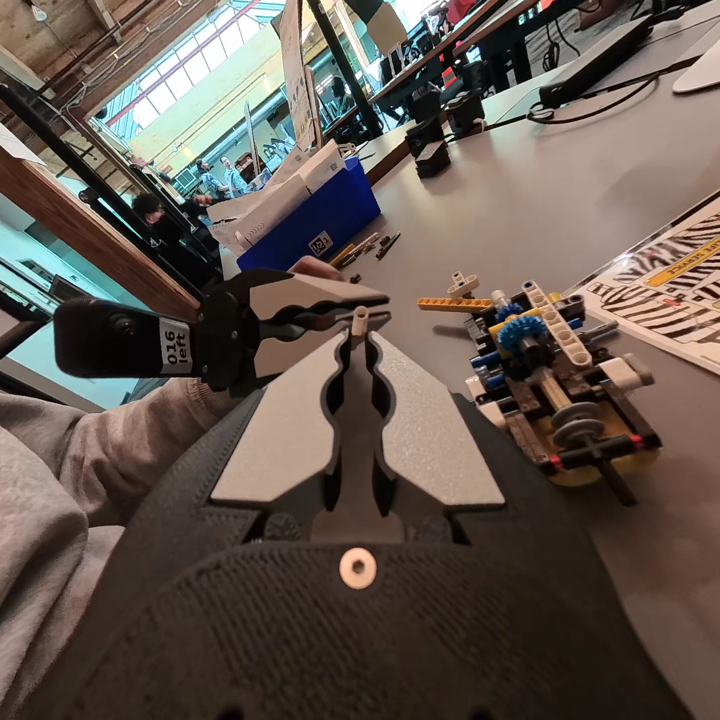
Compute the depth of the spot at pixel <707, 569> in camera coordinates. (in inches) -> about 4.1 inches
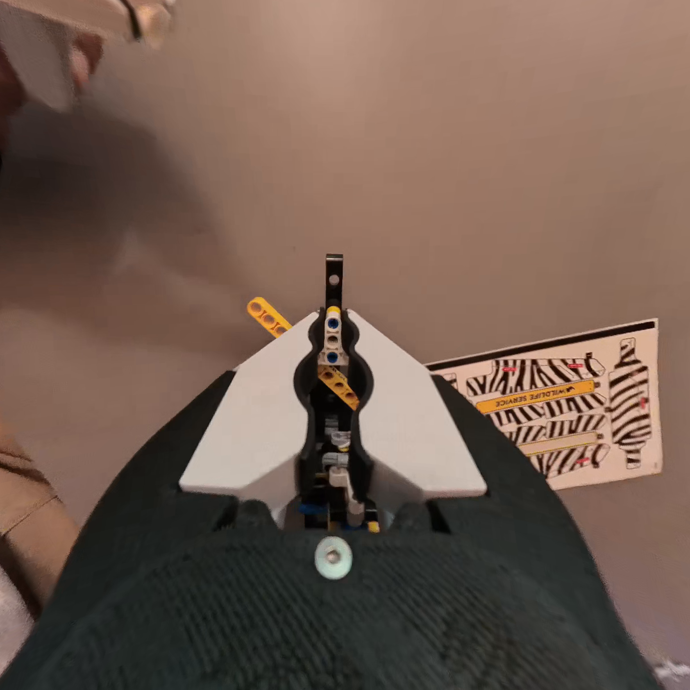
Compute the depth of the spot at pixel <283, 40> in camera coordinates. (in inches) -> about 6.2 inches
